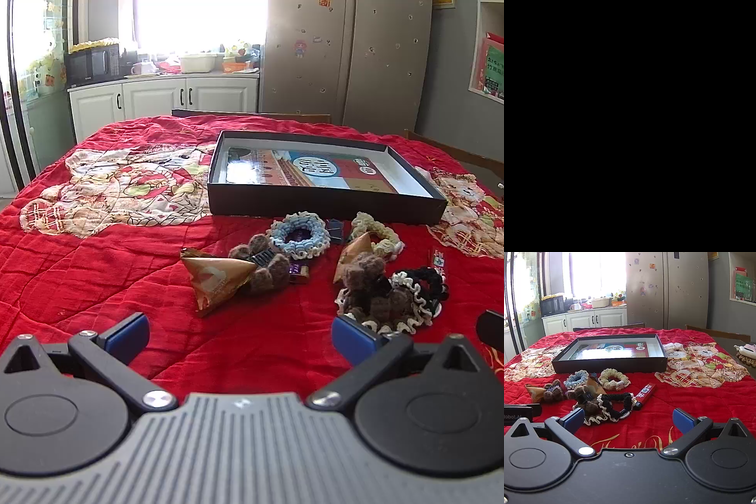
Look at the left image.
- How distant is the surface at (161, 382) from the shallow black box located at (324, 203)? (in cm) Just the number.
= 25.5
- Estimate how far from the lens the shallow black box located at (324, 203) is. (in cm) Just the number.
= 32.7
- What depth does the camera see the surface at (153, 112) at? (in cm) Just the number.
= 168.4
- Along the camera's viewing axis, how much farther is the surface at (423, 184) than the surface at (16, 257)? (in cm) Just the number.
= 12.7
